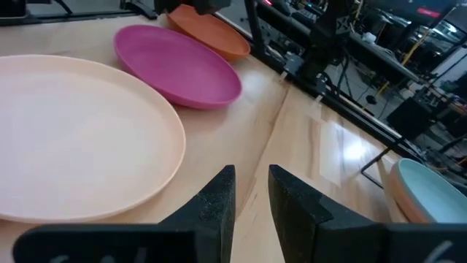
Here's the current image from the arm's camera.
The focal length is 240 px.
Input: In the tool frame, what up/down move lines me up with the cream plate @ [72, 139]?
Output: Move 0.8 in down.
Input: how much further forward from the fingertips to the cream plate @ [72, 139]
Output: I'd say 3.6 in.
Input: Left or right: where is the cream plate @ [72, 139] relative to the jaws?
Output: Left, judging by the image.
